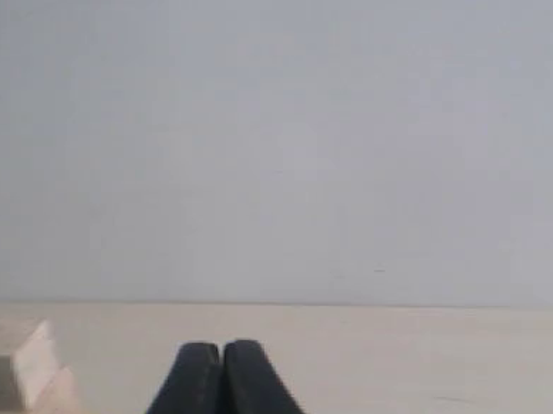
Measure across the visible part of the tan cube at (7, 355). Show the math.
Physical span ≈ 5.3 cm
Opposite edges: (7, 319), (7, 410)
Span in pixels = 410 - 319 = 91 px
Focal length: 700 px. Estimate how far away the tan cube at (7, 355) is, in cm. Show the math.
Distance = focal length · physical span / span in pixels = 700 · 5.3 / 91 = 40.8 cm
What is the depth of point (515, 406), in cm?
59.9
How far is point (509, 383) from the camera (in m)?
0.625
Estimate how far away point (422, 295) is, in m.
0.745
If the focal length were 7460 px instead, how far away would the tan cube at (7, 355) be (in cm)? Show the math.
Distance = focal length · physical span / span in pixels = 7460 · 5.3 / 91 = 434.5 cm
